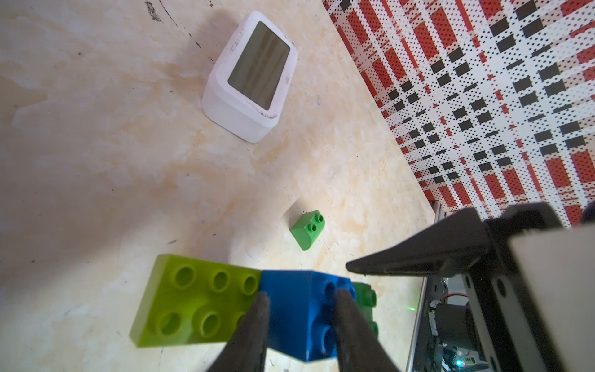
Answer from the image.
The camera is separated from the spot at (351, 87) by 17 in.
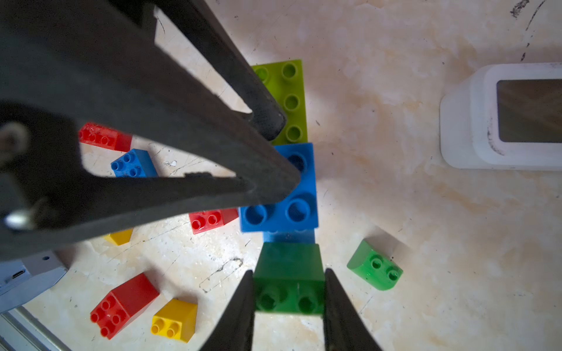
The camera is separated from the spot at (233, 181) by 3 in.
